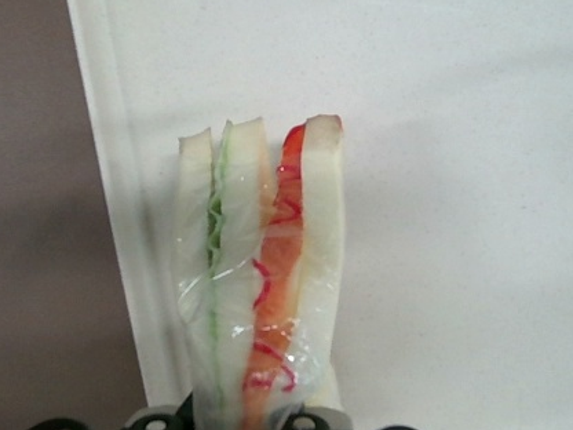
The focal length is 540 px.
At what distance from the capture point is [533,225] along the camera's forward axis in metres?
0.22

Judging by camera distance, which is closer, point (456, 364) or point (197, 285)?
point (197, 285)

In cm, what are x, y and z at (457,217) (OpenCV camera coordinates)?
(7.0, 0.1, 21.7)

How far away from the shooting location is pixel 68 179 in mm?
225

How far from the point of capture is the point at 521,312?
222 mm

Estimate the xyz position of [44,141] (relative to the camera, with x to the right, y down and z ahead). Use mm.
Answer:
(-100, -31, 222)

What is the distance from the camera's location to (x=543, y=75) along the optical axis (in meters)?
0.21

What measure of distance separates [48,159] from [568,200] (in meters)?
0.21

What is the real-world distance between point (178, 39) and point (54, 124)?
63mm

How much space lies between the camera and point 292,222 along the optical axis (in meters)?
0.14

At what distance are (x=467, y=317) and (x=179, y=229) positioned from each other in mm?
138

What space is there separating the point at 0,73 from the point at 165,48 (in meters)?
0.07

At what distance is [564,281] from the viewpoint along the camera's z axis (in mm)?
219

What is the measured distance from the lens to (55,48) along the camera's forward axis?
216 millimetres

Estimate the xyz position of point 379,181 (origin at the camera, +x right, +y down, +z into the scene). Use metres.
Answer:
(0.038, -0.014, 0.216)

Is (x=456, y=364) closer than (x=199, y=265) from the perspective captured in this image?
No

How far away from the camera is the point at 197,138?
17.0 centimetres

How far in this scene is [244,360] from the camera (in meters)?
0.12

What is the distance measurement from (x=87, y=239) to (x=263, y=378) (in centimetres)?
13.8

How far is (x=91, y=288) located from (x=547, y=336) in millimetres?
196
